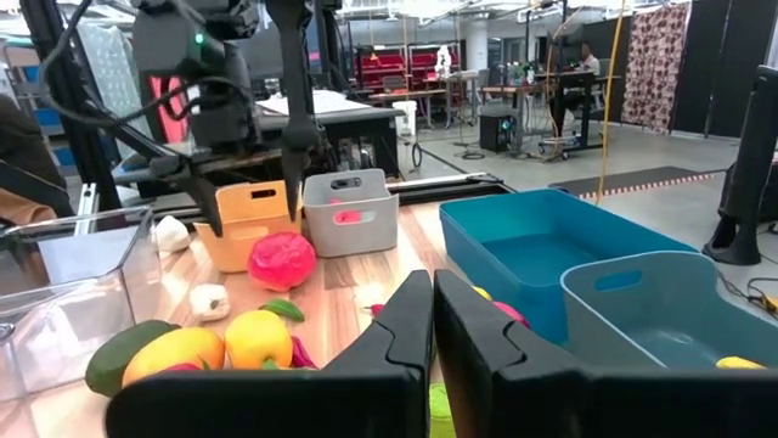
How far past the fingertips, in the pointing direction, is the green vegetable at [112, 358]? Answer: ~6.2 in
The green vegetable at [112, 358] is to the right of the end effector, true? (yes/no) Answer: No
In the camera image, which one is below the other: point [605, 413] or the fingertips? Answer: Point [605, 413]
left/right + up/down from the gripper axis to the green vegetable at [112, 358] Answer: Left 9.2 in and down 6.1 in
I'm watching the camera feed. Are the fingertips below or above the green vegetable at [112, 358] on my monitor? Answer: Above
